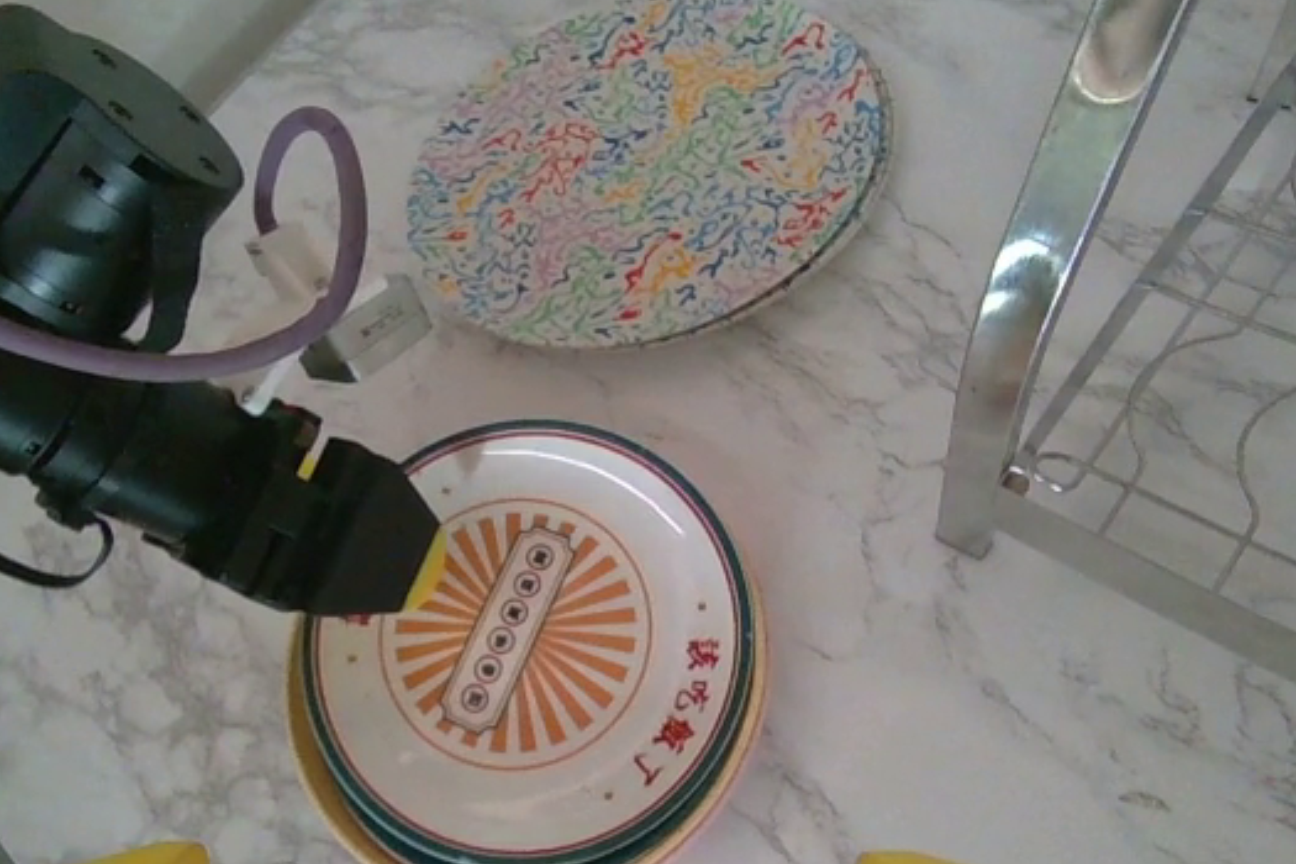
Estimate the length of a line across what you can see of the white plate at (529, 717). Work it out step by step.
Real span ≈ 17.4 cm
Edge pixels: (417, 835), (651, 458)
Apparent span = √((651 - 417)² + (835 - 458)²) = 444 px
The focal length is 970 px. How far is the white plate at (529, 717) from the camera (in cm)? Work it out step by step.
Distance = focal length · real span / apparent span = 970 · 17.4 / 444 = 38.0 cm
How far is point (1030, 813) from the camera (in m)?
0.34
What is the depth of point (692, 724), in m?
0.37
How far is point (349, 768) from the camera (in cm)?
38.2
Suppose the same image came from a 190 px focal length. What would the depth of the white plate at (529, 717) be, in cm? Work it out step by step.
Distance = focal length · real span / apparent span = 190 · 17.4 / 444 = 7.4 cm
